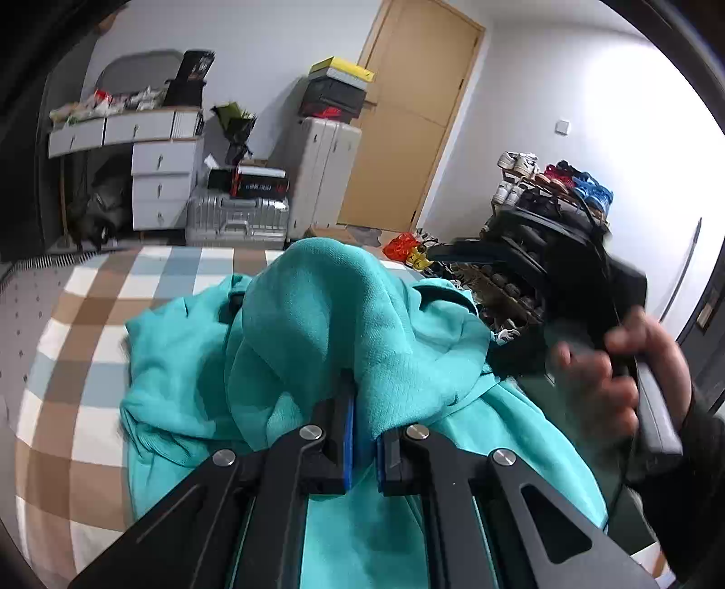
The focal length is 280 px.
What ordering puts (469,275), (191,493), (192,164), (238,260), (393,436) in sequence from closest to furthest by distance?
1. (191,493)
2. (393,436)
3. (238,260)
4. (192,164)
5. (469,275)

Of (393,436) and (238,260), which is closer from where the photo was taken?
(393,436)

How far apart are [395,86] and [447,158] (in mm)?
705

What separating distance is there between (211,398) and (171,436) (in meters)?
0.045

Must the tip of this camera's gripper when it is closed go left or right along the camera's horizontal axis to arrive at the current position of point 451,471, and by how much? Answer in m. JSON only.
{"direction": "right", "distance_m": 0.022}

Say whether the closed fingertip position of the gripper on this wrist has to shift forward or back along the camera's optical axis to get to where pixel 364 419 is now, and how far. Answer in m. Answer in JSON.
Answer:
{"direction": "back", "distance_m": 0.044}

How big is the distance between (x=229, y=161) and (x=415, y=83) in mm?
1301

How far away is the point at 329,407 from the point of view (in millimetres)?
88

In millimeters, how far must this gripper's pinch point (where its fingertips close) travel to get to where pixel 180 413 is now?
134

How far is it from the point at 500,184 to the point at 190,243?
4.830ft

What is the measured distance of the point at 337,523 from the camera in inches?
5.25

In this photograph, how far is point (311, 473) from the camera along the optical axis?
0.061 meters

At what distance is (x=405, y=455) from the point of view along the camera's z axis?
0.071m

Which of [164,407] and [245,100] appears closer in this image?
[164,407]

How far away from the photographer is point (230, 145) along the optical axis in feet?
3.809

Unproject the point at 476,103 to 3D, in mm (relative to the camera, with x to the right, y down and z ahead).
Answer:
(847, -1523, 1508)

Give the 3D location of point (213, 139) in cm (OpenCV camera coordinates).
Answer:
(-78.2, -89.9, 111.3)

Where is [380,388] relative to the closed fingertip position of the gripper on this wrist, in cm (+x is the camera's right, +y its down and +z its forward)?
(0.7, -0.7, -3.7)

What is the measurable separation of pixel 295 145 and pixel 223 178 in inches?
17.86

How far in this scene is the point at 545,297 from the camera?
15.3 cm

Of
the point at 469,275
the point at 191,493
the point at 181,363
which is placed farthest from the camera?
the point at 469,275

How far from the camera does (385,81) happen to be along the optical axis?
4.339 feet

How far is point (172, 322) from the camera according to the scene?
0.644 ft

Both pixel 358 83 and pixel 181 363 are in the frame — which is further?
pixel 358 83

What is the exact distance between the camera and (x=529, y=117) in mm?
1162

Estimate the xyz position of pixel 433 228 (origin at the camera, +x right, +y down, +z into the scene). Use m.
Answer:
(0.560, -0.632, 2.050)

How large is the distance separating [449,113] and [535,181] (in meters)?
1.028
